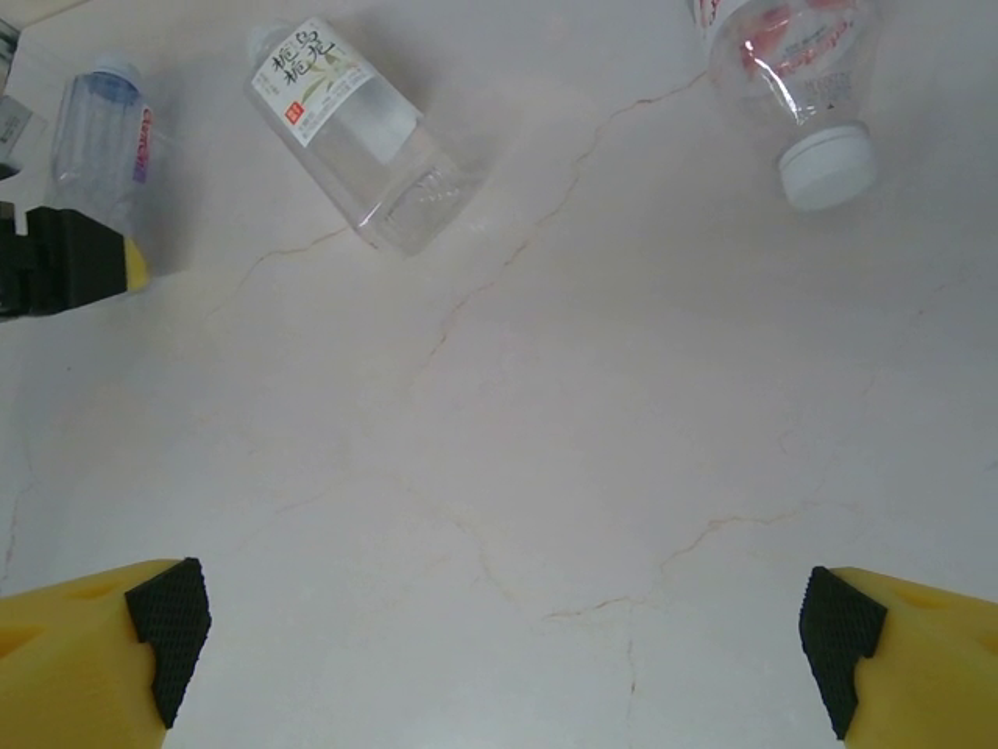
<question>Which way would a fan aimed from the bottle at (354,133) at the white cap at (830,167) push the air, left or right as seen by the camera?</question>
<answer>Right.</answer>
<question>To grab the bottle at (354,133) from the side while staying clear of the white cap at (830,167), approach from its right or left side, camera's view?</question>
<answer>Left.</answer>
